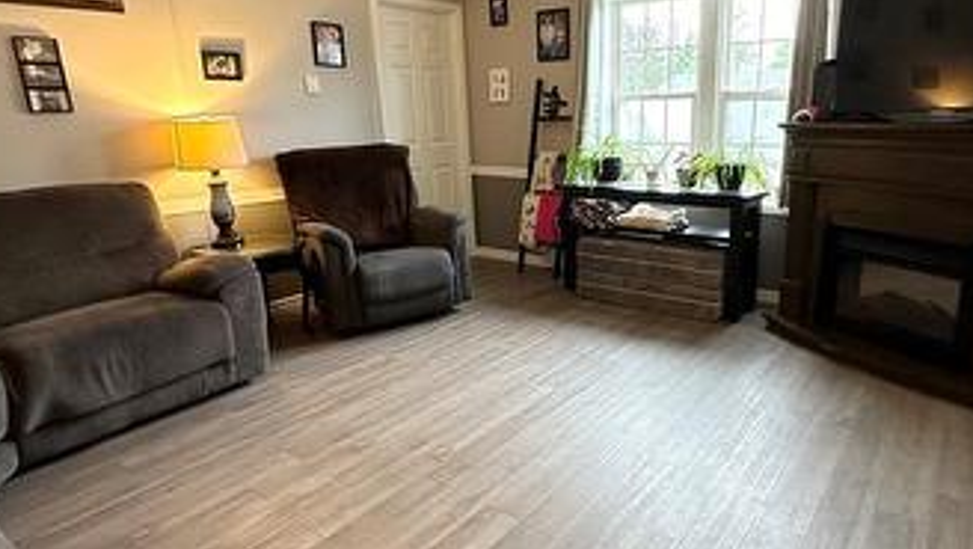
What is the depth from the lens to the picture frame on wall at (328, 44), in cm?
402.3
